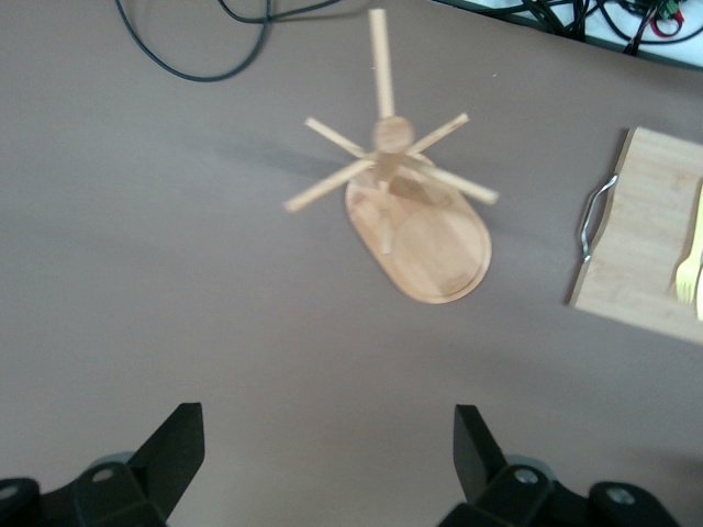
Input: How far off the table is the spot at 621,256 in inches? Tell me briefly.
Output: Relative to the table, the height of the spot at 621,256 is 0.6 inches.
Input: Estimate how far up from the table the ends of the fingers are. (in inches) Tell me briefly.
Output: To bring its tips level with the table, the hand must descend 16.2 inches.
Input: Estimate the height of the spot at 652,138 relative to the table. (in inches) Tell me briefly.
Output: Relative to the table, the height of the spot at 652,138 is 0.7 inches.
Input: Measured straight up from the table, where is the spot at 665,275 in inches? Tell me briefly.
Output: Measured up from the table, the spot at 665,275 is at 0.6 inches.
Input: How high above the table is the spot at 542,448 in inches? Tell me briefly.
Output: Relative to the table, the height of the spot at 542,448 is 0.0 inches.
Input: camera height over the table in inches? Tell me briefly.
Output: The lens's height over the table is 22.4 inches.
